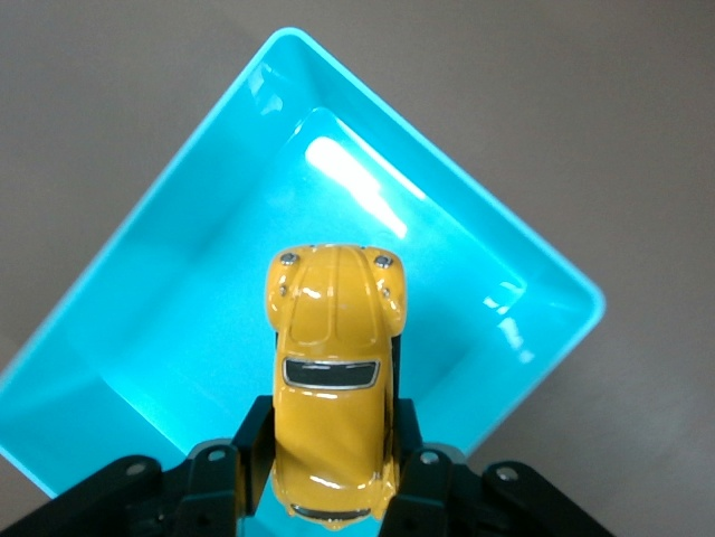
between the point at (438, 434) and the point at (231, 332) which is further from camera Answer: the point at (231, 332)
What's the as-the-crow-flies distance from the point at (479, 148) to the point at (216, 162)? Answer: 0.195 m
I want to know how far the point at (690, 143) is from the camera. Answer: 0.321 m
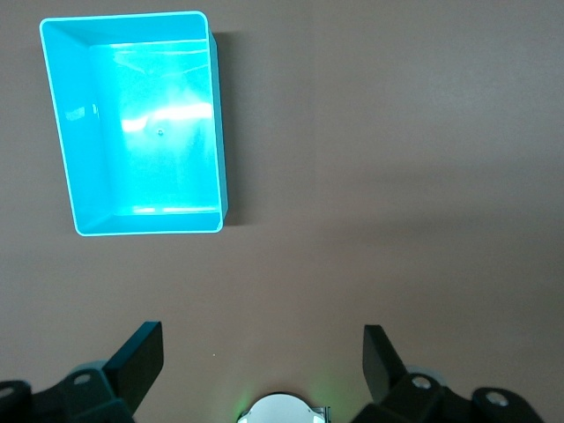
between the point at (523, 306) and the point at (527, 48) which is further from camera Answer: the point at (523, 306)
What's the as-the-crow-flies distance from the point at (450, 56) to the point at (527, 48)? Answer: 0.127 m
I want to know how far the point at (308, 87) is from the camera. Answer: 0.588 m
